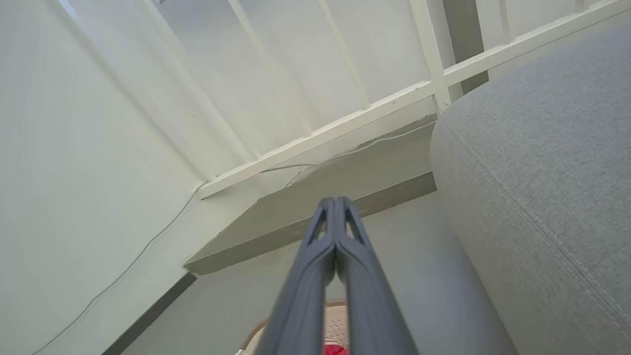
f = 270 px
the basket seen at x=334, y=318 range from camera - 18.0 inches.
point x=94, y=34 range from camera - 28.7 inches.
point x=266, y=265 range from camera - 33.2 inches.
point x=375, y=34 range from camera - 34.6 inches.
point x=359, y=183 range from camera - 32.4 inches.
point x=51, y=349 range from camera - 29.3 inches.
